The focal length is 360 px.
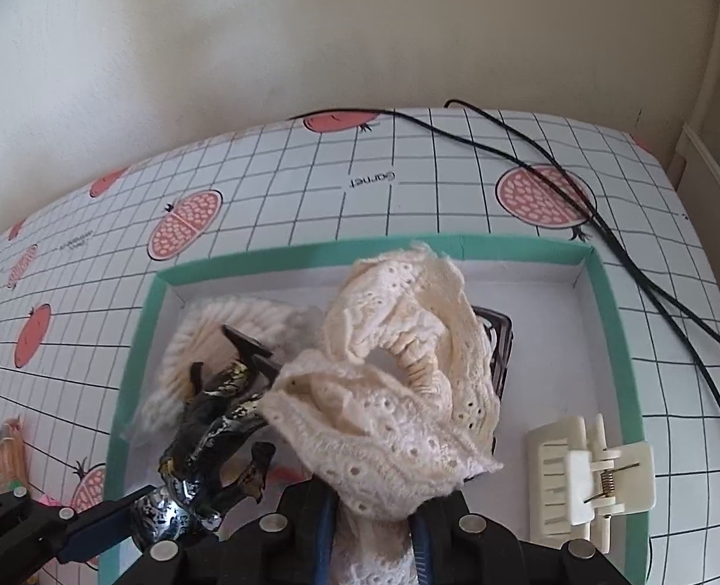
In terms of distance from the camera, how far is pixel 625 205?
0.194 m

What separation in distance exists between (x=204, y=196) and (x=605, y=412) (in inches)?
11.88

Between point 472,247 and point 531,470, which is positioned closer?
point 531,470

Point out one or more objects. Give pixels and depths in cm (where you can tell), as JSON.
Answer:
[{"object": "cream lace scrunchie", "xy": [397, 392]}, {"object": "toy car", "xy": [500, 339], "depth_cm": 13.3}]

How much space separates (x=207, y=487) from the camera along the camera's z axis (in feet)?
0.349

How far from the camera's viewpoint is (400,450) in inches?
2.99

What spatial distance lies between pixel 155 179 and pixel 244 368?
11.16 inches

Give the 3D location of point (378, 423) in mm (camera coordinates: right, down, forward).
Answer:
(4, 29, 78)

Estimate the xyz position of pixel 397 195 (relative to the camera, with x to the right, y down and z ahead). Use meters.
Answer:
(0.023, -0.062, 0.224)

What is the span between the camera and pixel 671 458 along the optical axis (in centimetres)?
11.0

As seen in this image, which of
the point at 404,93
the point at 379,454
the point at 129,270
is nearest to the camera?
the point at 379,454

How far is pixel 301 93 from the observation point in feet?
1.140

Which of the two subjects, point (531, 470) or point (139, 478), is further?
point (139, 478)

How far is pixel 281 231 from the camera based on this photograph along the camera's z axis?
0.225 m

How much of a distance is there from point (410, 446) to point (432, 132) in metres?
0.247

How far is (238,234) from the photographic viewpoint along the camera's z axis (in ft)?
0.764

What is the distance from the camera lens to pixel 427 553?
0.062m

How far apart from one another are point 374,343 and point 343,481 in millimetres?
39
